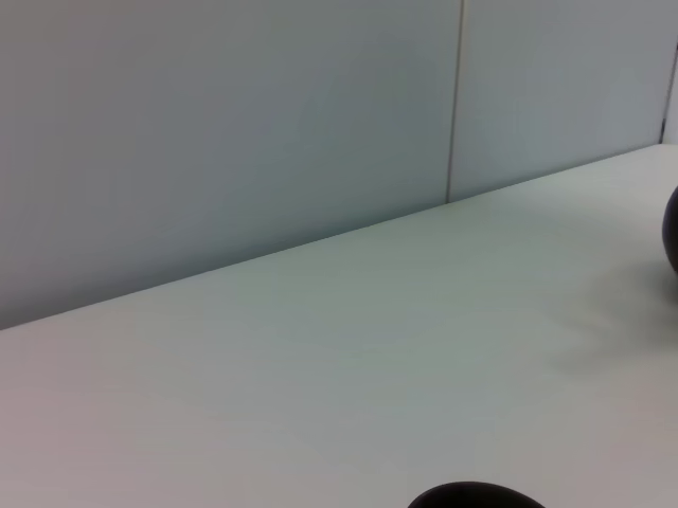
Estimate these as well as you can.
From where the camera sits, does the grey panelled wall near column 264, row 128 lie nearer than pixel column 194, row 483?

no

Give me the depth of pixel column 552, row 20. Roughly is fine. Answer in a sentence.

Seen from the camera, pixel column 552, row 20 lies at a depth of 615 mm.

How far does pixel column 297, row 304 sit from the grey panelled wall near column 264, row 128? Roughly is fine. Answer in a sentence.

A string stretched from the grey panelled wall near column 264, row 128 to pixel column 297, row 304 would measure 133 mm.

